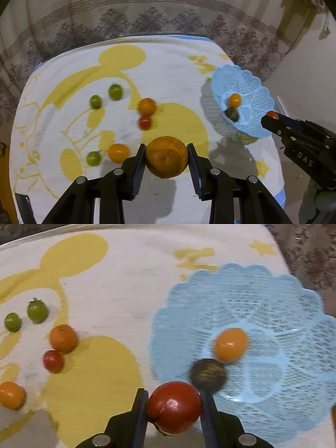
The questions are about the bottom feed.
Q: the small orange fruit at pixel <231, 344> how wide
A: roughly 4.4 cm
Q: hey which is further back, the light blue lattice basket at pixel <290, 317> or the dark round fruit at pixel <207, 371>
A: the light blue lattice basket
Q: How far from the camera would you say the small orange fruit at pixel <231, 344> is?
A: roughly 25.0 cm
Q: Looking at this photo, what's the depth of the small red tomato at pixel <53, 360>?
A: roughly 27.8 cm
